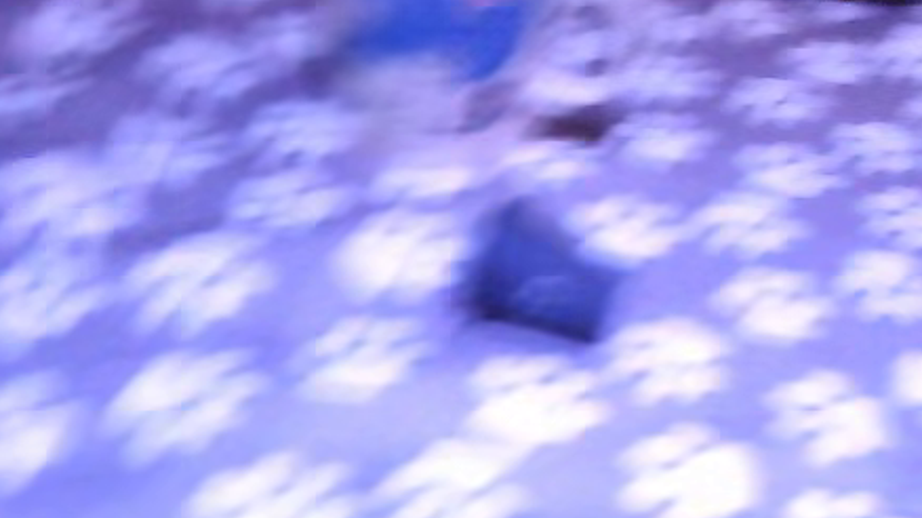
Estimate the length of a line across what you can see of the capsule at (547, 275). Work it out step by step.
Physical size: about 3.9 cm
Edges: (479, 245), (609, 303)
Size in pixels = sqrt((609 - 479)^2 + (303 - 245)^2) = 142 px
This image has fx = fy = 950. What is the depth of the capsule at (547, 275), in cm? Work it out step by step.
Depth = focal length * physical size / size in pixels = 950 * 3.9 / 142 = 26.1 cm
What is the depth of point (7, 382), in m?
0.239
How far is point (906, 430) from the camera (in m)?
0.268
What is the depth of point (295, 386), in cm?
25.0
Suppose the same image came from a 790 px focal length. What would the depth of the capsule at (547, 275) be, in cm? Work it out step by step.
Depth = focal length * physical size / size in pixels = 790 * 3.9 / 142 = 21.7 cm
